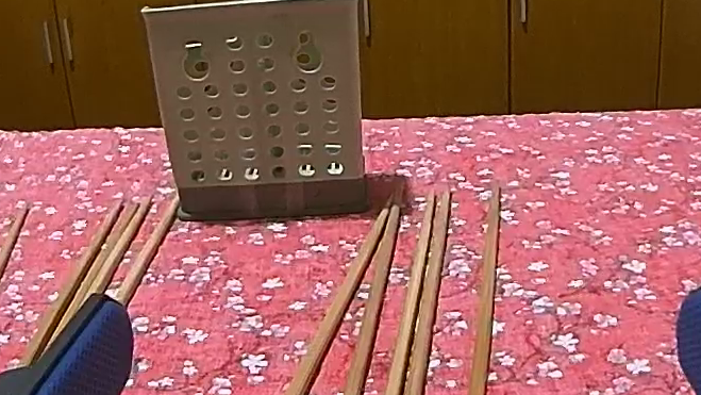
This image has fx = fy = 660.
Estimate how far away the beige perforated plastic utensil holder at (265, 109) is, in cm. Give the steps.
Physical size ≈ 12.9 cm
Edge pixels: (159, 109), (361, 94)
Size in the image = √((361 - 159)² + (109 - 94)²) = 203 px
Depth = focal length × physical size / size in the image = 660 × 12.9 / 203 = 41.9 cm
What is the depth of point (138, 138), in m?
0.559
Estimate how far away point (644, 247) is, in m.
0.362
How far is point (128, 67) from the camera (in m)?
1.539
